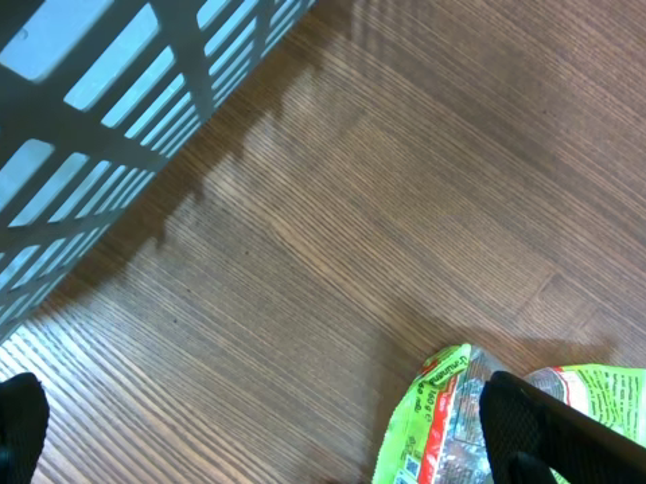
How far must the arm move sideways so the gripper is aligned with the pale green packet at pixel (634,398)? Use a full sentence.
Measured left/right from the fingertips, the pale green packet at pixel (634,398) sits 23cm right.
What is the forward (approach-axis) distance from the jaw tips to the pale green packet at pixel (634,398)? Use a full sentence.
In the pointing direction, the distance still to close between the jaws and the pale green packet at pixel (634,398) is 13cm.
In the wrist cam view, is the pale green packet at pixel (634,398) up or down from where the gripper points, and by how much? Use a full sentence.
Aligning the fingers with the pale green packet at pixel (634,398), as seen in the wrist camera, takes a vertical move of 13cm down.
